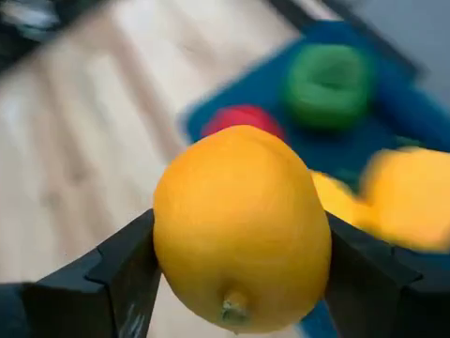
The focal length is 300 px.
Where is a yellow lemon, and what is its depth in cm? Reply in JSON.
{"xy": [239, 238], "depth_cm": 6.6}
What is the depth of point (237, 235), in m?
0.07
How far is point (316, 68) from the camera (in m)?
0.28
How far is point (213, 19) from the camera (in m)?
0.45
